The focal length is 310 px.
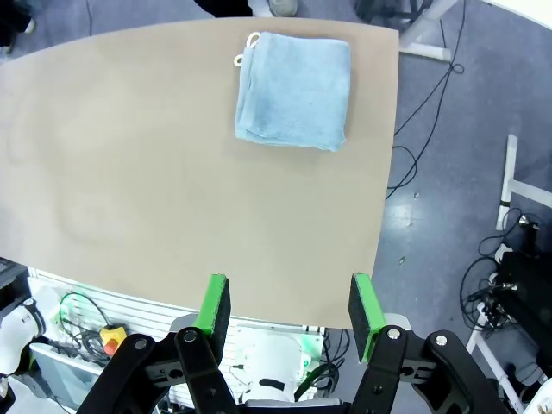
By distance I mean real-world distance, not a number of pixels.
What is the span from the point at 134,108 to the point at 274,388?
2.179 ft

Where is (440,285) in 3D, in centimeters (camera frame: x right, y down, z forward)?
(88.6, 39.6, 151.7)

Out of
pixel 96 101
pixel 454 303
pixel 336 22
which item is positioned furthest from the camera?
pixel 454 303

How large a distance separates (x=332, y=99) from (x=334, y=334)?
1.453 metres

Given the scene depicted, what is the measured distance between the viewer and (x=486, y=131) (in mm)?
1294

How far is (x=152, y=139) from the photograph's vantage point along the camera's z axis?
570mm

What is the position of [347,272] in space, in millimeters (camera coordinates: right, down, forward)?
(135, 116, 590)

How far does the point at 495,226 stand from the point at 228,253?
1499 mm

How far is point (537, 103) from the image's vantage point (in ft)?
3.947

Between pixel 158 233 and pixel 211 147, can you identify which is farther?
pixel 158 233

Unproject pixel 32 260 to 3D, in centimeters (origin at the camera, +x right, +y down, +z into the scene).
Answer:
(-70.6, 13.7, 69.3)

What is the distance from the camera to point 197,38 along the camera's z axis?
51.5cm

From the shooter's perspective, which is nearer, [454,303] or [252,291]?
[252,291]

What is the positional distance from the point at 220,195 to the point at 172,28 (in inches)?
13.82

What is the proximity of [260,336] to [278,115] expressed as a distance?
572mm

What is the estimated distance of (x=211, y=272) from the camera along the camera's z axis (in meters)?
0.623

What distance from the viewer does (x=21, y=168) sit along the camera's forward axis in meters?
0.627

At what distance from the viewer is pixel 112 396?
74mm

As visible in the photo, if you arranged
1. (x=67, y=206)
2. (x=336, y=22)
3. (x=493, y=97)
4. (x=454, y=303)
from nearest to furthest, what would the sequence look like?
(x=336, y=22)
(x=67, y=206)
(x=493, y=97)
(x=454, y=303)

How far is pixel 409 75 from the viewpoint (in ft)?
4.224

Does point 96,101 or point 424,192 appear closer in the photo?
point 96,101

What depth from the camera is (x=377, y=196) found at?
0.549 m

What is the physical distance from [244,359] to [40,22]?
2.334m
